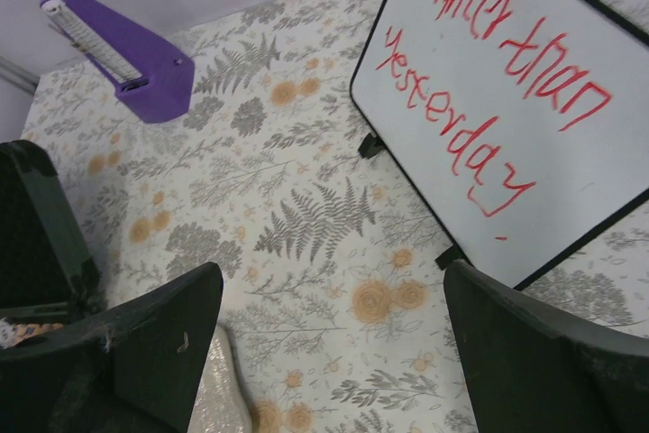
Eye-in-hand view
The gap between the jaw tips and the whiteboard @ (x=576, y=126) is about 21.5 cm.
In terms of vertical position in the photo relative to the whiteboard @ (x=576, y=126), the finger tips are further down.
